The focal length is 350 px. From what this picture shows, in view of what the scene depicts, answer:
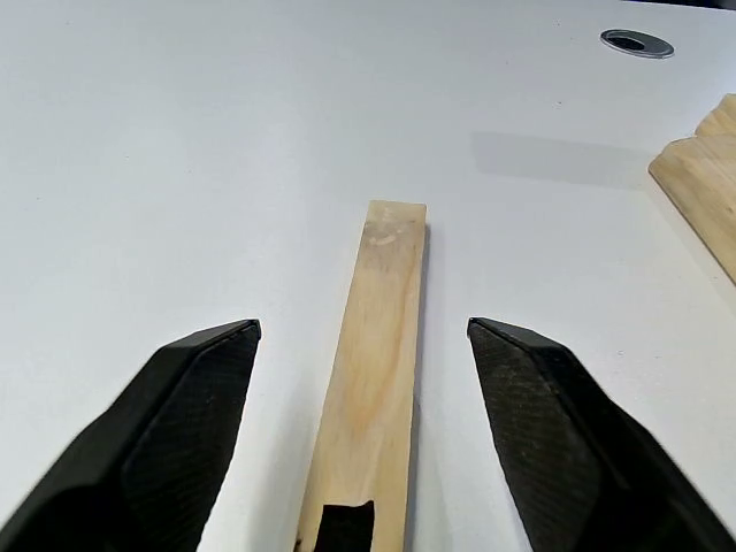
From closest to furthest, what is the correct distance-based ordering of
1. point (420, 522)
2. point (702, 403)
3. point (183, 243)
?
1. point (420, 522)
2. point (702, 403)
3. point (183, 243)

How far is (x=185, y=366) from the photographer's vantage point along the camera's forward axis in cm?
6.5

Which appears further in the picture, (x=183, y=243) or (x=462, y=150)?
(x=462, y=150)

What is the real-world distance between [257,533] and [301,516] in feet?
0.069

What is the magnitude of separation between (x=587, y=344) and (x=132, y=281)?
7.37 inches

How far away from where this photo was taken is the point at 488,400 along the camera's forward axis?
0.086 metres

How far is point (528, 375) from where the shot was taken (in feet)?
0.222

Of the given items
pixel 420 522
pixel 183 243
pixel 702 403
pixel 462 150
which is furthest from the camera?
pixel 462 150

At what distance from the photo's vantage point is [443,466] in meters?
0.109

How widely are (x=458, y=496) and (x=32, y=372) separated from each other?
15.2cm

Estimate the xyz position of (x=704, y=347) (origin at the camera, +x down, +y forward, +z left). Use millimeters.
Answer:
(18, 137, -132)

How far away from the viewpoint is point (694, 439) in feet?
0.387

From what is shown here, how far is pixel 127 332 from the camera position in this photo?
0.135m

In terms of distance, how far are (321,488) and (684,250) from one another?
0.193 meters

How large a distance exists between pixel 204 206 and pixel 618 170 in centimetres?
22.5

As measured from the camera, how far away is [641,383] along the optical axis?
0.420ft

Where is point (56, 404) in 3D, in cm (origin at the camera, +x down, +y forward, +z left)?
(3.5, 11.8, 10.6)

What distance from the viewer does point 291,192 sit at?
0.178 m

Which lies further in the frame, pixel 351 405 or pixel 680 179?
pixel 680 179

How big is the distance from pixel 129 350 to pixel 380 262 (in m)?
0.100

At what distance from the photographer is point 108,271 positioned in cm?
15.0

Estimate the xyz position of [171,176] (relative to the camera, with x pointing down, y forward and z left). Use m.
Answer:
(-0.065, 0.183, 0.103)
